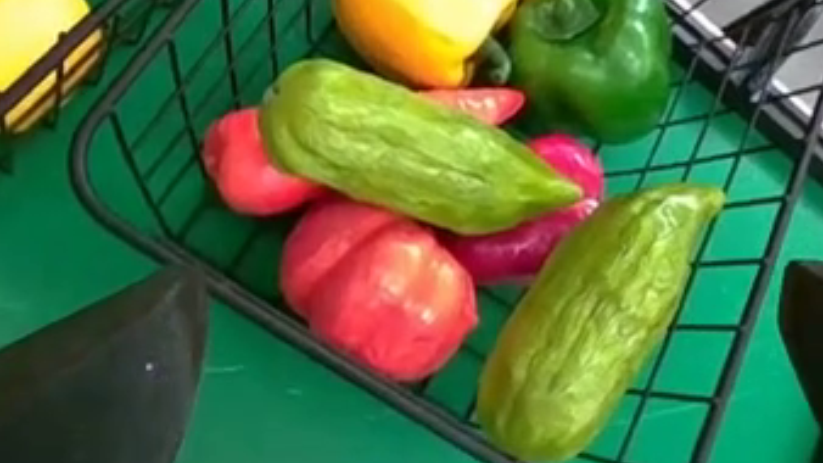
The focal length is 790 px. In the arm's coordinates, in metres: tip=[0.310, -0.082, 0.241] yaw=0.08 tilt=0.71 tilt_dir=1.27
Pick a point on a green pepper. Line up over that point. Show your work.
Green pepper: at (592, 54)
Where the gripper would land: (316, 350)
Error right in the picture ~ 0.124 m
Error up in the picture ~ 0.133 m
Picture right, in the arm's axes = (cos(yaw), sin(yaw)) = (cos(0.08), sin(0.08)) = (0.997, 0.080)
Picture up, in the arm's axes = (-sin(yaw), cos(yaw)) = (-0.080, 0.997)
Move = error right * picture right + error up * picture up = 0.124 * (0.997, 0.080) + 0.133 * (-0.080, 0.997) = (0.113, 0.143) m
New position = tip + move = (0.310, -0.082) + (0.113, 0.143) = (0.423, 0.061) m
Distance to move = sqrt(0.113**2 + 0.143**2) = 0.182 m
Already lined up (within 0.02 m)? 0.182 >= 0.02, so no
